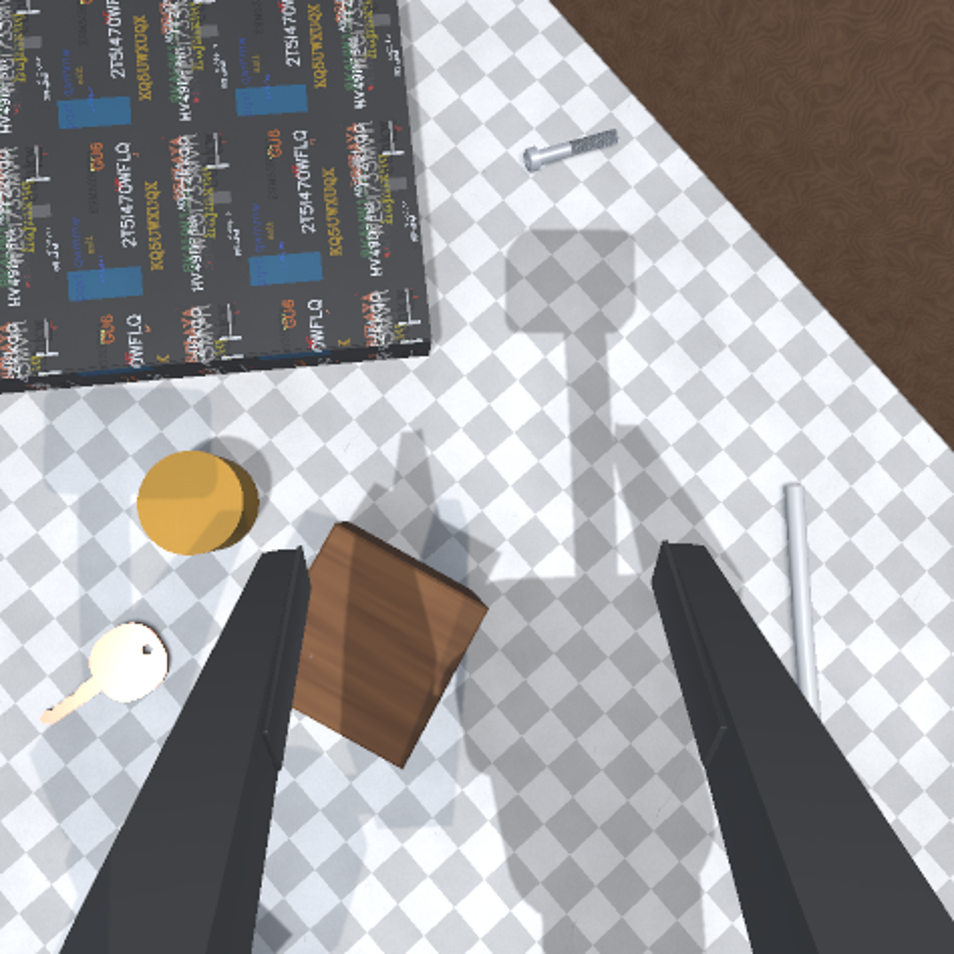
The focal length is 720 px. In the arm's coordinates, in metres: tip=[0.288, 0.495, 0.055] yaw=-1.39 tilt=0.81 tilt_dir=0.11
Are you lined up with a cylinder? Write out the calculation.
Cylinder: pixel (198, 504)
Spot straight below the gripper: (442, 539)
Gap right in the image ~ -0.086 m
Gap up in the image ~ 0.016 m
Image right, in the arm's axes = (cos(yaw), sin(yaw)) = (cos(-1.39), sin(-1.39)) = (0.180, -0.984)
Image up, in the arm's axes = (-sin(yaw), cos(yaw)) = (0.984, 0.180)
Move = gap right * image right + gap up * image up = -0.086 * (0.180, -0.984) + 0.016 * (0.984, 0.180) = (0.000, 0.088) m
Target = tip + move = (0.288, 0.495) + (0.000, 0.088) = (0.288, 0.583) m
Length of the move = sqrt(0.000**2 + 0.088**2) = 0.088 m
Lined up (within 0.02 m)? 0.088 >= 0.02, so no
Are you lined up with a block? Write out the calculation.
Block: pixel (379, 641)
Spot straight below the gripper: (442, 539)
Gap right in the image ~ -0.022 m
Gap up in the image ~ -0.028 m
Image right, in the arm's axes = (cos(yaw), sin(yaw)) = (cos(-1.39), sin(-1.39)) = (0.180, -0.984)
Image up, in the arm's axes = (-sin(yaw), cos(yaw)) = (0.984, 0.180)
Move = gap right * image right + gap up * image up = -0.022 * (0.180, -0.984) + (-0.028) * (0.984, 0.180) = (-0.032, 0.017) m
Target = tip + move = (0.288, 0.495) + (-0.032, 0.017) = (0.256, 0.512) m
Length of the move = sqrt((-0.032)**2 + 0.017**2) = 0.036 m
Lined up (within 0.02 m)? 0.036 >= 0.02, so no
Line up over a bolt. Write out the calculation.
Bolt: pixel (568, 149)
Spot straight below the gripper: (442, 539)
Gap right in the image ~ 0.054 m
Gap up in the image ~ 0.154 m
Image right, in the arm's axes = (cos(yaw), sin(yaw)) = (cos(-1.39), sin(-1.39)) = (0.180, -0.984)
Image up, in the arm's axes = (-sin(yaw), cos(yaw)) = (0.984, 0.180)
Move = gap right * image right + gap up * image up = 0.054 * (0.180, -0.984) + 0.154 * (0.984, 0.180) = (0.161, -0.025) m
Target = tip + move = (0.288, 0.495) + (0.161, -0.025) = (0.449, 0.470) m
Length of the move = sqrt(0.161**2 + (-0.025)**2) = 0.163 m
Already lined up (within 0.02 m)? 0.163 >= 0.02, so no
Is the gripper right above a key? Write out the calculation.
Key: pixel (119, 669)
Spot straight below the gripper: (442, 539)
Gap right in the image ~ -0.120 m
Gap up in the image ~ -0.045 m
Image right, in the arm's axes = (cos(yaw), sin(yaw)) = (cos(-1.39), sin(-1.39)) = (0.180, -0.984)
Image up, in the arm's axes = (-sin(yaw), cos(yaw)) = (0.984, 0.180)
Move = gap right * image right + gap up * image up = -0.120 * (0.180, -0.984) + (-0.045) * (0.984, 0.180) = (-0.066, 0.110) m
Target = tip + move = (0.288, 0.495) + (-0.066, 0.110) = (0.222, 0.605) m
Length of the move = sqrt((-0.066)**2 + 0.110**2) = 0.128 m
Lined up (within 0.02 m)? 0.128 >= 0.02, so no
